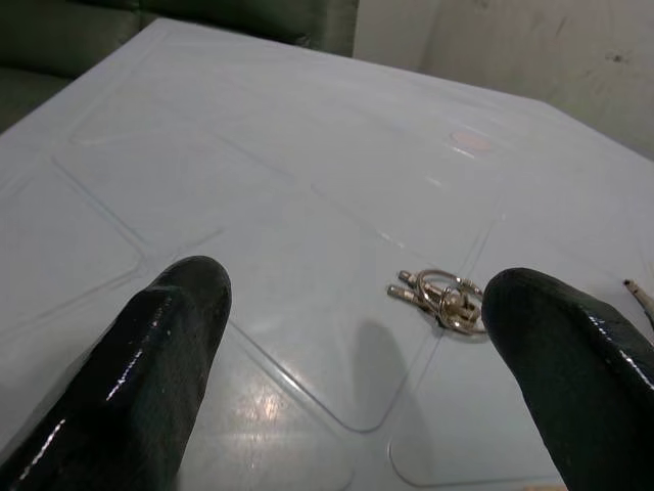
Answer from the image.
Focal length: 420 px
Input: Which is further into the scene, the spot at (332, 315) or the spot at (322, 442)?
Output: The spot at (332, 315) is farther.
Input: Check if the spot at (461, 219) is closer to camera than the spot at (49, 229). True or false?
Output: False
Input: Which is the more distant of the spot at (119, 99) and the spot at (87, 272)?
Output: Probably the spot at (119, 99).
